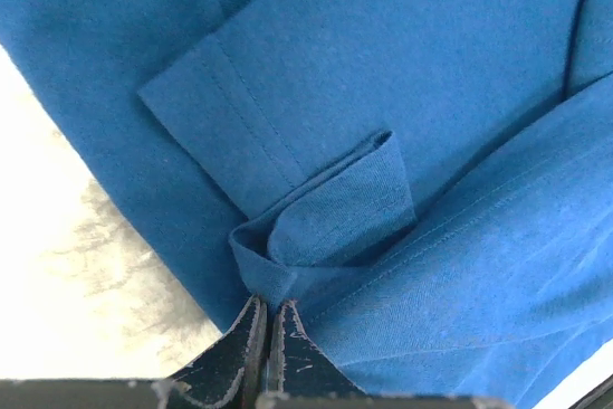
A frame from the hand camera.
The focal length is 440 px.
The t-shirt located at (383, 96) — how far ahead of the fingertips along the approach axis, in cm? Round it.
6 centimetres
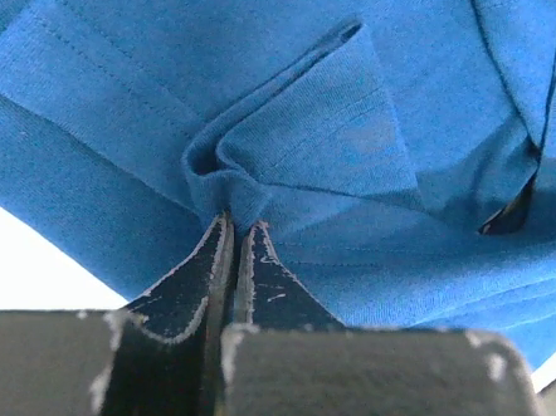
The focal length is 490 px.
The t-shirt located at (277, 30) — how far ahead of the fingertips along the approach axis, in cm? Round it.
4 centimetres
